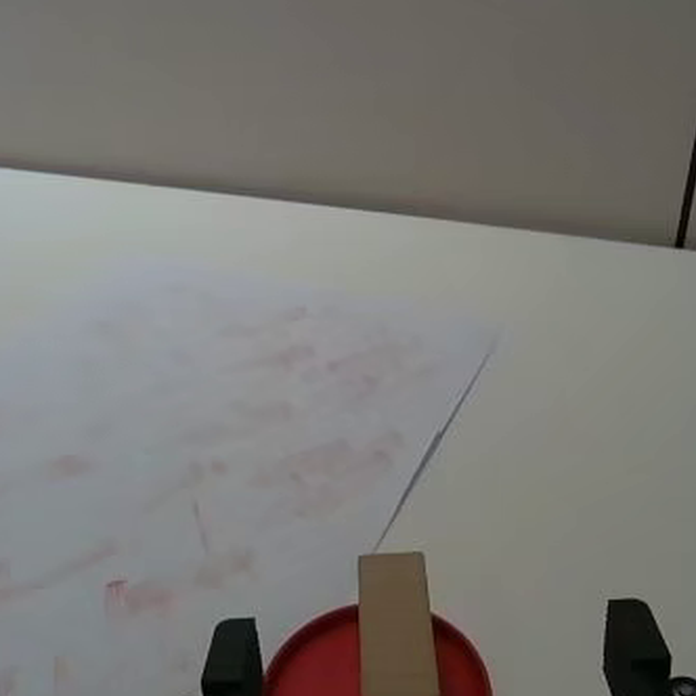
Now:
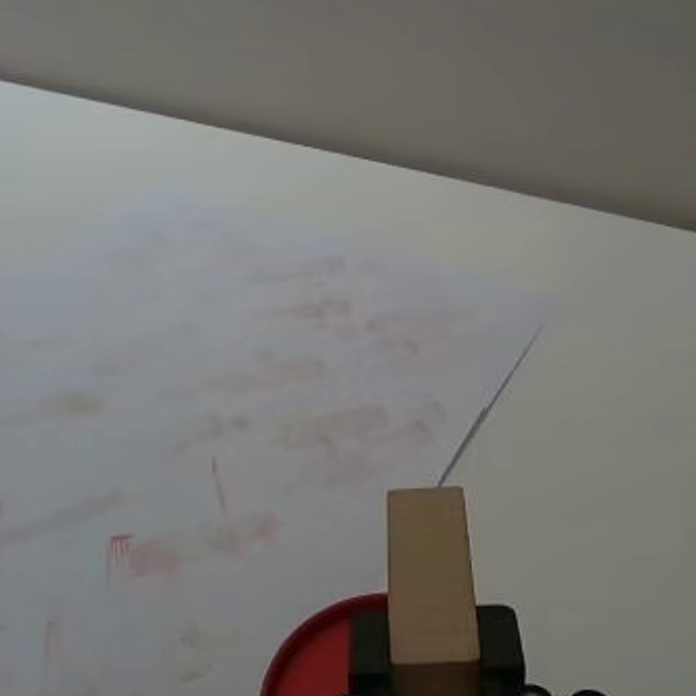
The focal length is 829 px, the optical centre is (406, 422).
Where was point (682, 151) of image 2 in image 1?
[617, 170]
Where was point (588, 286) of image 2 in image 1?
[537, 306]
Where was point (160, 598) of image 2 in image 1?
[153, 632]
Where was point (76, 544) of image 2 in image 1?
[76, 591]
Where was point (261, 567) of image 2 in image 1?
[242, 596]
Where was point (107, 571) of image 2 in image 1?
[105, 612]
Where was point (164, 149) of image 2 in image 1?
[141, 219]
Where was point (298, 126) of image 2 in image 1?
[263, 184]
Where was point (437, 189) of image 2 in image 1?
[394, 229]
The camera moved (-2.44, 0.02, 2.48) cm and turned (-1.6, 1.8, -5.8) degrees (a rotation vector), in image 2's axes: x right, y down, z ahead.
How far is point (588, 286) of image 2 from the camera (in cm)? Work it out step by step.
In image 1: (537, 306)
Lens distortion: small
With the camera's turn undone = (537, 306) rotated by (1.6, -1.8, 5.8) degrees = (523, 295)
Parallax in x = 523 - 588 = -65 px
Pixels from centre = 523 - 406 = 117 px
Depth = (focal length * move right - pixels from centre * move ahead) / parallax = (829 * (-2.44) - 117 * 2.48) / (-65) = (-2022.76 - 290.16) / (-65) = -2312.92 / (-65) = 35.6 cm
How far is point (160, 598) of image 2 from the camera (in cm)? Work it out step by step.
In image 1: (153, 632)
Lens distortion: small
With the camera's turn undone = (153, 632) rotated by (1.6, -1.8, 5.8) degrees = (107, 582)
Parallax in x = 107 - 160 = -53 px
Pixels from centre = 107 - 406 = -299 px
Depth = (focal length * move right - pixels from centre * move ahead) / parallax = (829 * (-2.44) - (-299) * 2.48) / (-53) = (-2022.76 - (-741.52)) / (-53) = -1281.24 / (-53) = 24.2 cm
